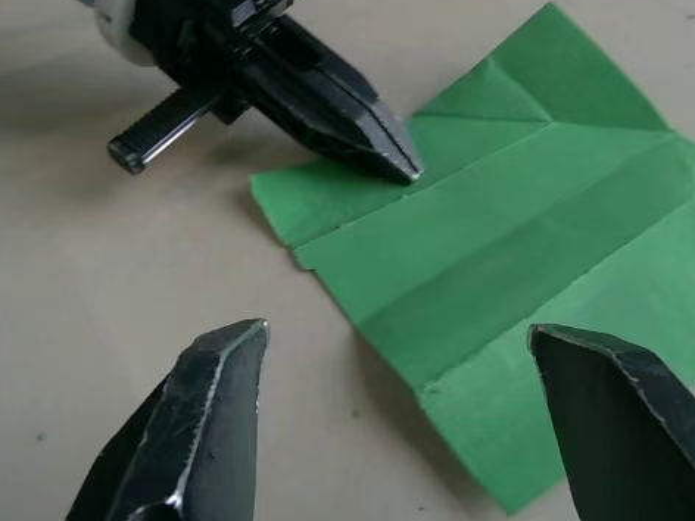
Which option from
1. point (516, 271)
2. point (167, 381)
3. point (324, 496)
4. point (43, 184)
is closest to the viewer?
point (167, 381)

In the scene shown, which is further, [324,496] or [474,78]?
[474,78]

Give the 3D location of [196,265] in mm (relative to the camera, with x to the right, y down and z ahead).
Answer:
(-52, 2, 201)

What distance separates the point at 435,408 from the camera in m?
0.15

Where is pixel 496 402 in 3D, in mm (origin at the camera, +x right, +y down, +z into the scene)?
(39, 37, 149)

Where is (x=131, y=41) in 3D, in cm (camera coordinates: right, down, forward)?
(-8.0, -8.1, 21.5)

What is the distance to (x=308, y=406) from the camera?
16.1 centimetres

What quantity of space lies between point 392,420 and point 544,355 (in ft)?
0.22

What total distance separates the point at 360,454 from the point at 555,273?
0.08 meters

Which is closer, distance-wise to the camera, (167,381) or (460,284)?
(167,381)

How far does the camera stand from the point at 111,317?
18.8 centimetres

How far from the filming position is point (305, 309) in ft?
0.61

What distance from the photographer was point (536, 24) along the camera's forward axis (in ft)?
0.80

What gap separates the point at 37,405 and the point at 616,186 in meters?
0.20

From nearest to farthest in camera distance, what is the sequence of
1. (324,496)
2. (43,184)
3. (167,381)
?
(167,381) → (324,496) → (43,184)

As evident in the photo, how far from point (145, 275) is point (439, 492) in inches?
4.73

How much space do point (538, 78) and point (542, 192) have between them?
0.06 m

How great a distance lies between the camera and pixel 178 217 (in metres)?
0.22

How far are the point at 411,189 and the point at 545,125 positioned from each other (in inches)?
2.53

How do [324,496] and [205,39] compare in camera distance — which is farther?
[205,39]

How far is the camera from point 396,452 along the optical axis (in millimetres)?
149

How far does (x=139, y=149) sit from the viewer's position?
19.7 cm

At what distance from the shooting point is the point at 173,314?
0.616 feet
